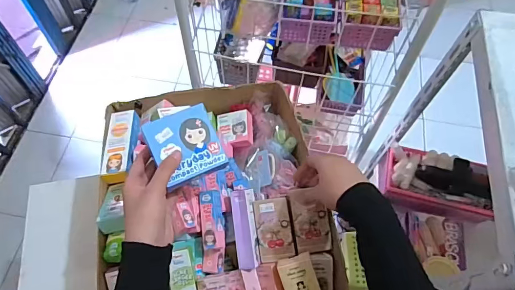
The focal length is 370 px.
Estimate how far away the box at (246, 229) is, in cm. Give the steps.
Opposite edges: (241, 188), (248, 270)
Real span ≈ 12.1 cm
Span in the image = sqrt((248 - 241)^2 + (270 - 188)^2) = 82 px
Depth = focal length * real span / span in the image = 370 * 12.1 / 82 = 54.6 cm
